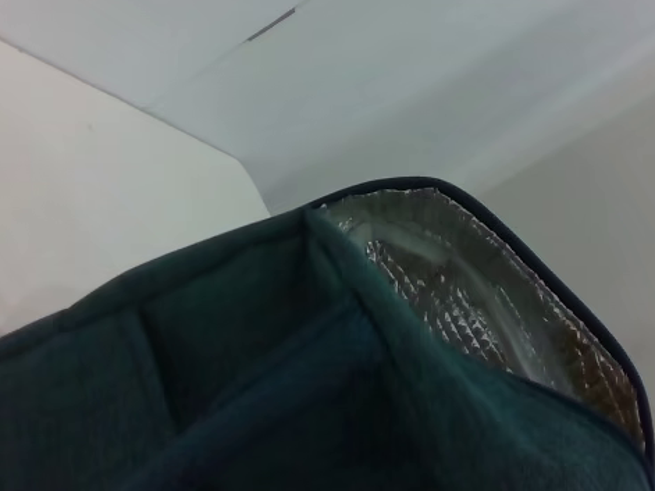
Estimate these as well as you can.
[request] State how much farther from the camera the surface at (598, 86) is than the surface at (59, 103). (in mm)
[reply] Roughly 762 mm farther from the camera.
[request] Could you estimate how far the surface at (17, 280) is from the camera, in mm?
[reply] I'd estimate 387 mm.
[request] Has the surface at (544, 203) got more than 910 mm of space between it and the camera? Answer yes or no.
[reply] Yes
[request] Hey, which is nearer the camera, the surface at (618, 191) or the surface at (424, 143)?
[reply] The surface at (424, 143), it seems.
